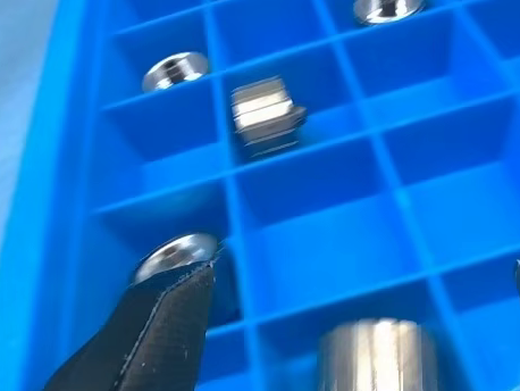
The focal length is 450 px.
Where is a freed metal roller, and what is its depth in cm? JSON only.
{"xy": [379, 366], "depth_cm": 11.9}
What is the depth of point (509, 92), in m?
0.152
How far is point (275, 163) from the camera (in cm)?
15.4
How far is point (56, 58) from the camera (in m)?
0.172
